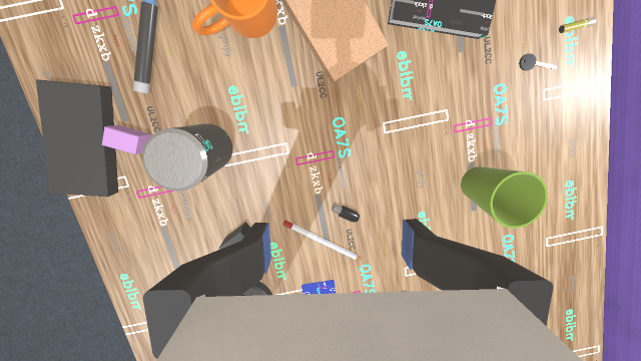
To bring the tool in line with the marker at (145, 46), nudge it left.
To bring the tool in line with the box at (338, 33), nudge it right.
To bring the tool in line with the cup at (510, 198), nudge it right.
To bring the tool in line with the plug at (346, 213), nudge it right.
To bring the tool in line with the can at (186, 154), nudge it left.
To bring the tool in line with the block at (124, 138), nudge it left.
